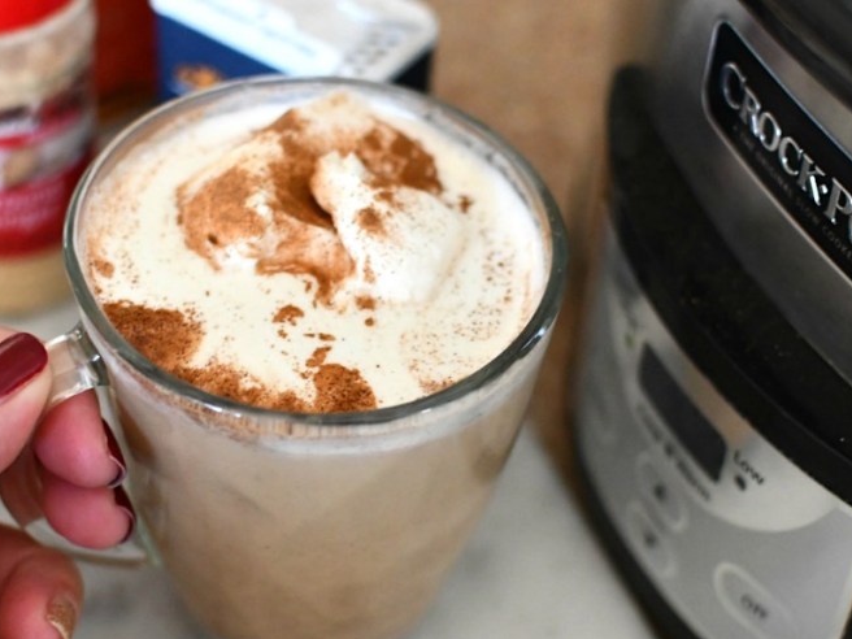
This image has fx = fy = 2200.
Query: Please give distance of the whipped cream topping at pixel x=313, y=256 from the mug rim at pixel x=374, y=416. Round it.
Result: 5 centimetres
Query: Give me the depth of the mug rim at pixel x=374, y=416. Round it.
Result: 39 centimetres
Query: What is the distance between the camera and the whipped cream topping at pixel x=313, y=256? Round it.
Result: 43 centimetres
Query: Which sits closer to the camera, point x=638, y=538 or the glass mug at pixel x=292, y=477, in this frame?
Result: The glass mug at pixel x=292, y=477
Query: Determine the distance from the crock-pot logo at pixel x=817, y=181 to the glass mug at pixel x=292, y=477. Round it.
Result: 11 centimetres
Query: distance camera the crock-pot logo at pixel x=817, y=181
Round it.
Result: 40 centimetres
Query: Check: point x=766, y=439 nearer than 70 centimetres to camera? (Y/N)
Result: Y
